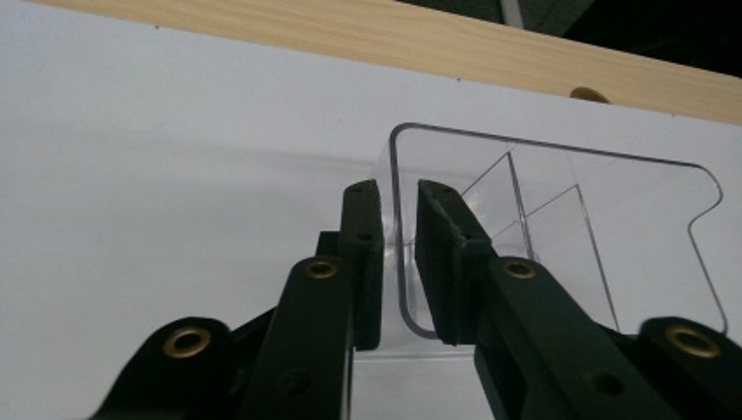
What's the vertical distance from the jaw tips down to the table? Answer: About 9.1 cm.
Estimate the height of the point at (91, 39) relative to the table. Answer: About 0.0 cm.
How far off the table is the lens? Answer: About 18.8 cm.
